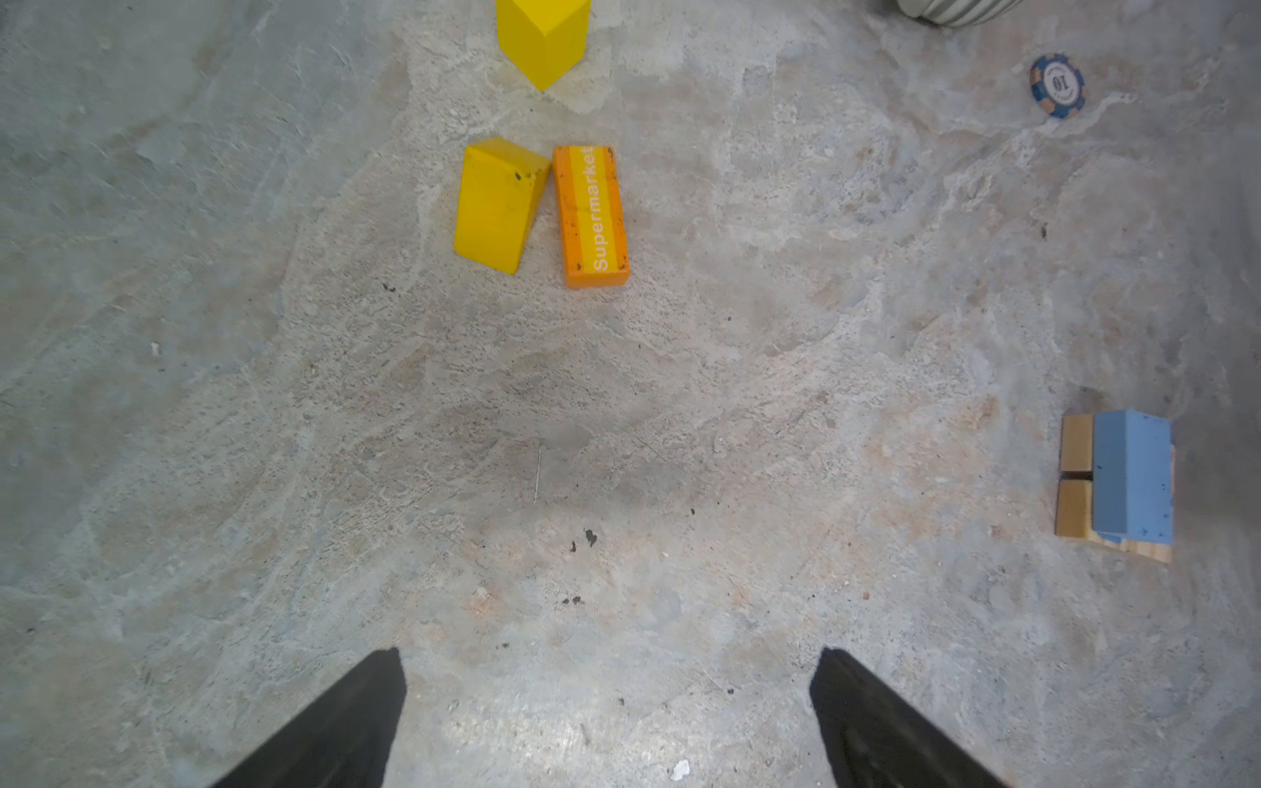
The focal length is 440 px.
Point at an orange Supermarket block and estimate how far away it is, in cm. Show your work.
Position in the image: (590, 215)
Edges: (560, 219), (622, 212)
Size in the image = √((622 − 560)² + (219 − 212)²) = 62 px
Physical size ≈ 2.9 cm
Depth = focal length × physical size ÷ size in the image = 440 × 2.9 ÷ 62 = 20.6 cm
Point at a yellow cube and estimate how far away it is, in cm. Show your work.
Position in the image: (542, 33)
Edges: (500, 45), (585, 45)
Size in the image = 585 − 500 = 85 px
Physical size ≈ 4.0 cm
Depth = focal length × physical size ÷ size in the image = 440 × 4.0 ÷ 85 = 20.7 cm
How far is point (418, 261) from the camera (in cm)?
19.7
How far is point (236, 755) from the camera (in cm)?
16.4
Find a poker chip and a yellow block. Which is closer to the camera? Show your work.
Poker chip: at (1056, 86), depth ≈ 28.0 cm
Yellow block: at (498, 204), depth ≈ 18.7 cm
Depths: 18.7 < 28.0
Closer: yellow block
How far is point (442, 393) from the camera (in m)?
0.192
